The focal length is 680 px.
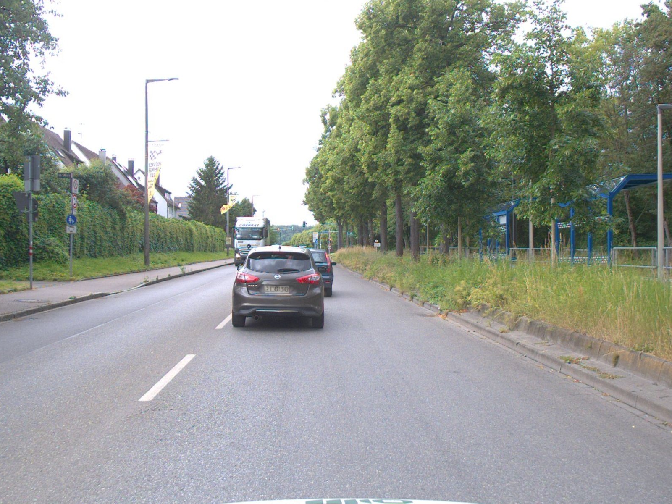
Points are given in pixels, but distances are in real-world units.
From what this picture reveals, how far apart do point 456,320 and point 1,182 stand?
22110 millimetres

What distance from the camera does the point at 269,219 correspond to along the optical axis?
205ft

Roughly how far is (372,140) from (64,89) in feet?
62.0

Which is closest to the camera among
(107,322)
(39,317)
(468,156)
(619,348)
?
(619,348)

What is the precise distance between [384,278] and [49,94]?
1658 centimetres

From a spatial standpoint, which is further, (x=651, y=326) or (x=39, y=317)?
(x=39, y=317)

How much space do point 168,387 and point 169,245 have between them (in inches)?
2020

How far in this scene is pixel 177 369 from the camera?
337 inches

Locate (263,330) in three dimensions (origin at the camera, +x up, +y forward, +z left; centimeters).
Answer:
(-139, 1262, 135)

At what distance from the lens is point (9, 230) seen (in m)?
28.2

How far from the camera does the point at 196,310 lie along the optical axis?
658 inches

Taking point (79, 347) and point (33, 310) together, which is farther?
point (33, 310)

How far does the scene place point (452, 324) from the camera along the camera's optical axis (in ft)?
46.8

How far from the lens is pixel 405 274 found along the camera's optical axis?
82.1ft

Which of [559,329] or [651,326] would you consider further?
[559,329]

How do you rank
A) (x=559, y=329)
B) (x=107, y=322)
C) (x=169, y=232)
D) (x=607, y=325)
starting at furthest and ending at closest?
(x=169, y=232) > (x=107, y=322) > (x=559, y=329) > (x=607, y=325)

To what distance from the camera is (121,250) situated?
41697 mm

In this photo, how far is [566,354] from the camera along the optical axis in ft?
30.6

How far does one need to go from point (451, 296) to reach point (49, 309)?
10.2 meters

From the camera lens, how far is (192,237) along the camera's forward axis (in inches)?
2621

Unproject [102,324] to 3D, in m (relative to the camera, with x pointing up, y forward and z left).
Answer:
(-1.42, 13.74, 4.76)

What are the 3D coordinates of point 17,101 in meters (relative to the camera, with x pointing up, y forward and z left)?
(3.26, 15.23, 7.23)

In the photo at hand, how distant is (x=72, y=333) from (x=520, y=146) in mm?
9975
